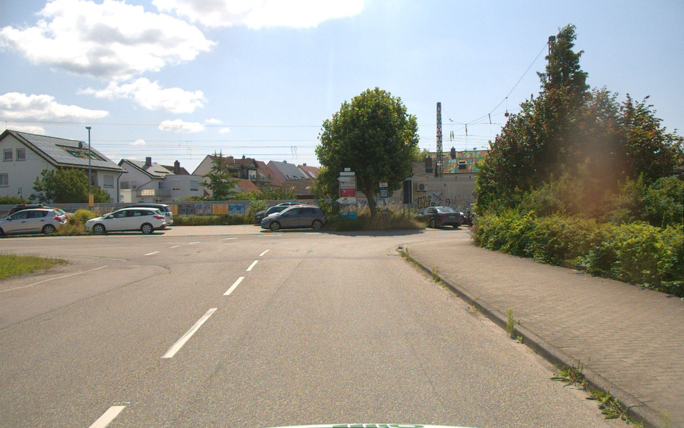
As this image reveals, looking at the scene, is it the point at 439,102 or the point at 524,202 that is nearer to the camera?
the point at 524,202

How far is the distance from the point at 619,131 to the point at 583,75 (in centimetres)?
738

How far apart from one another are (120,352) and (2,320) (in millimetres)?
4003

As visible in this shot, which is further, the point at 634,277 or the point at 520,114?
the point at 520,114

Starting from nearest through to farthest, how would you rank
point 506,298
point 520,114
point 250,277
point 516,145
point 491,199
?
point 506,298, point 250,277, point 516,145, point 520,114, point 491,199

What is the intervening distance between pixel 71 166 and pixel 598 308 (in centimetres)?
6834

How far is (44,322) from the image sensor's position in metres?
8.74

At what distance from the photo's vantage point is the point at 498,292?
9.69m

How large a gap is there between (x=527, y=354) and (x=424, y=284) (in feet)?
18.4

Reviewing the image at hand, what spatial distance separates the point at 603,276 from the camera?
426 inches

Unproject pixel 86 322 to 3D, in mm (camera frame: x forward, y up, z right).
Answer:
(8350, -1548, -3798)

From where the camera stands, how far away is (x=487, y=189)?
2365cm

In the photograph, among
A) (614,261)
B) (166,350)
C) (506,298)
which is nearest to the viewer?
(166,350)

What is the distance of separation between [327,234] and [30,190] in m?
47.3

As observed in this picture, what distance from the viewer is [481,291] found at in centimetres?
986

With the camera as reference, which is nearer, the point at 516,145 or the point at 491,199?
the point at 516,145

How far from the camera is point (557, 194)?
15959 millimetres

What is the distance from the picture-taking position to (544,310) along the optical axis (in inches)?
311

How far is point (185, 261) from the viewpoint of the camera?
60.9 ft

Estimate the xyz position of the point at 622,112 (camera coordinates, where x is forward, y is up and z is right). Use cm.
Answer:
(1818, 295, 868)

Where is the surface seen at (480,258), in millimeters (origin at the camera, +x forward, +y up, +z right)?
(15665, -1242, 3626)

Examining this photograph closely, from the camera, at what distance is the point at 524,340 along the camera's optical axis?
6715 mm

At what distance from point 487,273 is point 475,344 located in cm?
583
